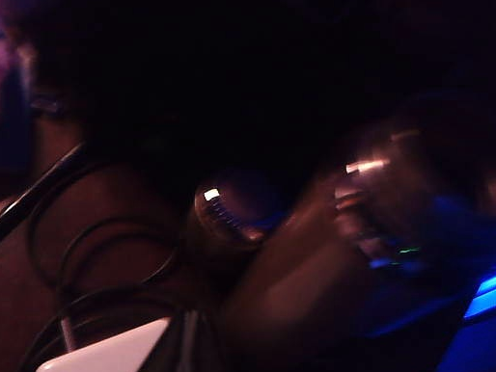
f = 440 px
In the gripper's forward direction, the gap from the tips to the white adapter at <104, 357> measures 8.7 centimetres.
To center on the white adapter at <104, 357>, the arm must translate left.
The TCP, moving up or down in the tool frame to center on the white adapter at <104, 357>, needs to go 15.2 centimetres down.
